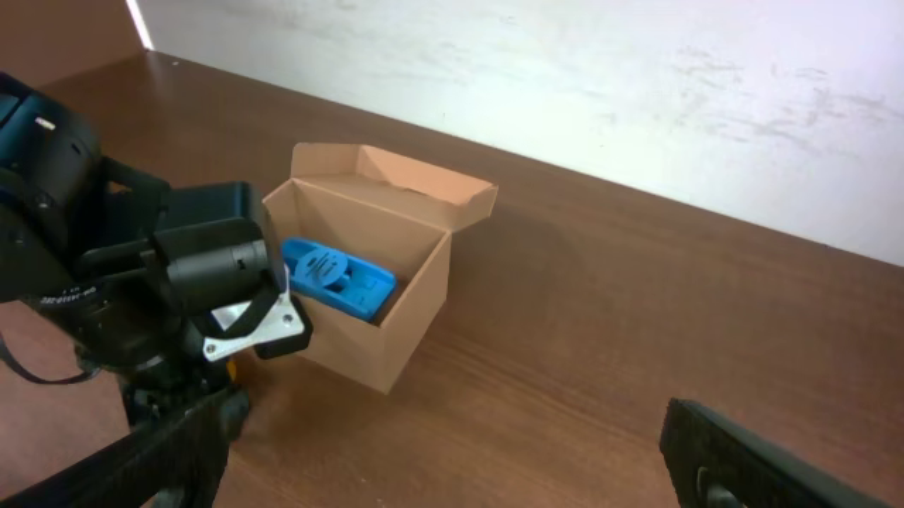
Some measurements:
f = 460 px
Input: Given the gripper's current pointing direction, how far ahead of the fingertips is the box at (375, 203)?
Output: That'd be 38.4cm.
Input: Could you tell me how far to the left or right the box is from the fingers?
Output: 7.9cm to the left, more or less.
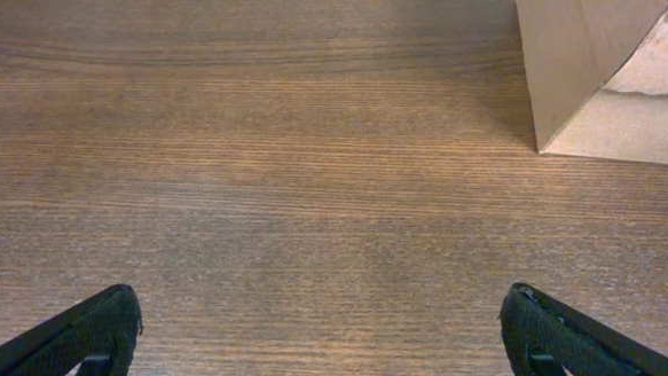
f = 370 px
Input: Given the gripper's current pointing direction, how far ahead of the fingertips is the box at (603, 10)?
Output: That'd be 10.5cm.
Input: Could you tell me how far to the left or right the box is from the fingers?
Output: 12.3cm to the right, more or less.
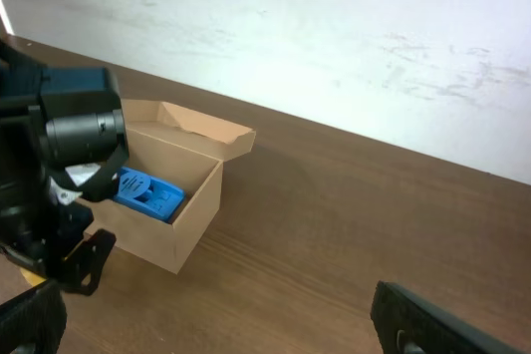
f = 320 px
Input: Given the gripper's current pointing direction, how far ahead of the fingertips is the box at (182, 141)?
Output: That'd be 41.4cm.
Input: Could you tell me how far to the left or right the box is from the fingers?
Output: 6.3cm to the left, more or less.
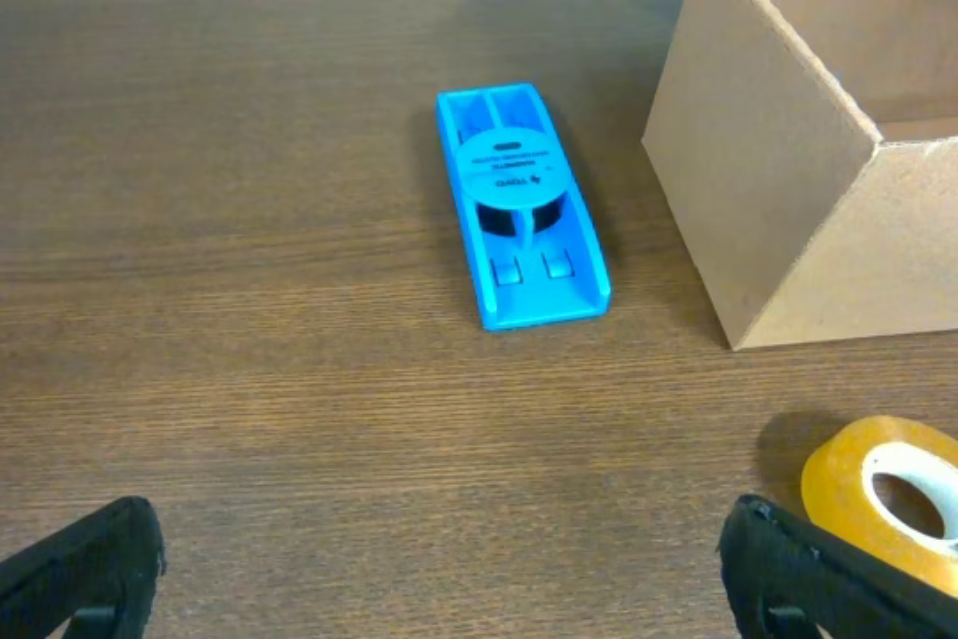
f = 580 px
Input: Given the gripper's current pointing direction, how far ahead of the fingertips is the box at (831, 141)?
Output: That'd be 10.1cm.
Input: Could you tell me how far to the left or right the box is from the fingers?
Output: 11.2cm to the right, more or less.
